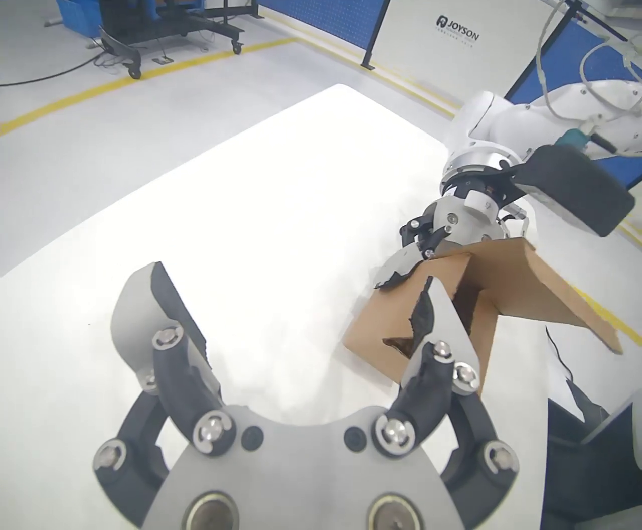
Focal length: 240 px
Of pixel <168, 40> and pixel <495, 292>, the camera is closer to pixel <495, 292>.
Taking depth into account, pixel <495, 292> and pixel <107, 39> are 2.511 m apart.
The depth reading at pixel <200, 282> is 0.245 m.
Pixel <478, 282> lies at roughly 0.181 m from the camera.
